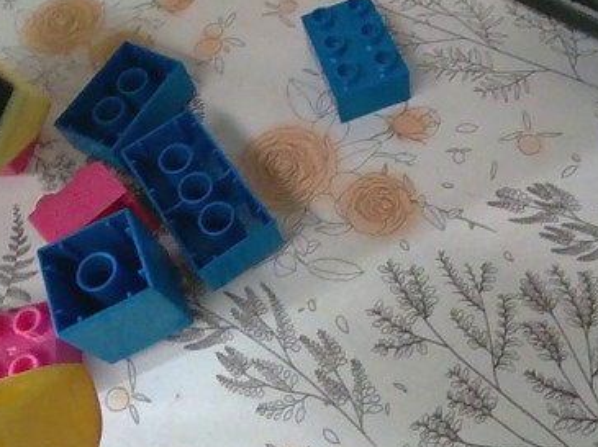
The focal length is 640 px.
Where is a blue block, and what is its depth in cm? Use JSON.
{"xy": [361, 61], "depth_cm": 26.1}
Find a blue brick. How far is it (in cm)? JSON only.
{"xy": [113, 282], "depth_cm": 19.8}
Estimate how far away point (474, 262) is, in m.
0.233
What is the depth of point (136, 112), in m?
0.267
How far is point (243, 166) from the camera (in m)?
0.263
